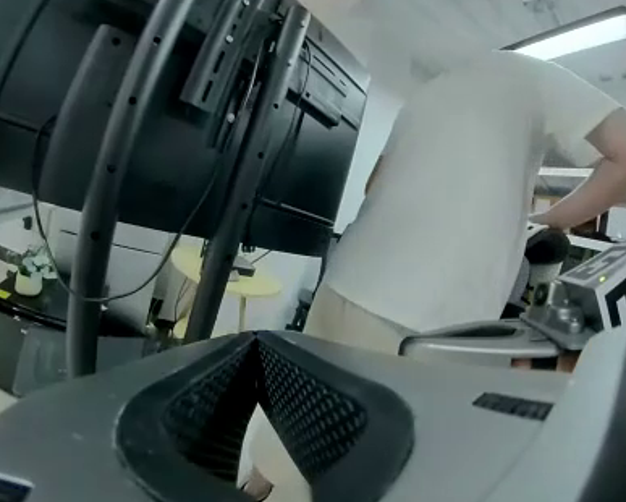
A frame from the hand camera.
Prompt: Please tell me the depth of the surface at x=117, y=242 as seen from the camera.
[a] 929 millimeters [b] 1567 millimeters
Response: a

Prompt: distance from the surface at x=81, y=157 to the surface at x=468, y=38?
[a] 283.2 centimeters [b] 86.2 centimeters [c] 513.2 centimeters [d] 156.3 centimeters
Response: a

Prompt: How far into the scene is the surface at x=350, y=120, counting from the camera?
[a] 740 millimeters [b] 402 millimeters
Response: a

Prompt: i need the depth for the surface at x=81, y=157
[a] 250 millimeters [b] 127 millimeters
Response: a

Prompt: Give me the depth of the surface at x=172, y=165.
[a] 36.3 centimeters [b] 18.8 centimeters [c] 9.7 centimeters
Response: a

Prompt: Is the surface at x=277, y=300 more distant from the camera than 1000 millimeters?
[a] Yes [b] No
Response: a

